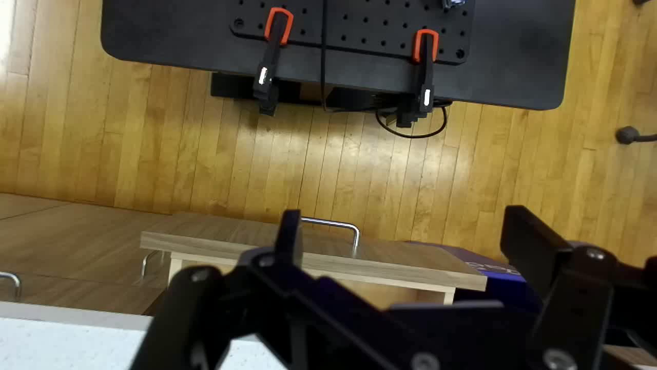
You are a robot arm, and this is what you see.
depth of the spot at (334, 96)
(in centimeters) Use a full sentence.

The spot at (334, 96) appears at a camera distance of 111.3 cm.

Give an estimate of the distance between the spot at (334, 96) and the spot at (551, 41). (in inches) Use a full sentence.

The distance separating the spot at (334, 96) and the spot at (551, 41) is roughly 26.1 in.

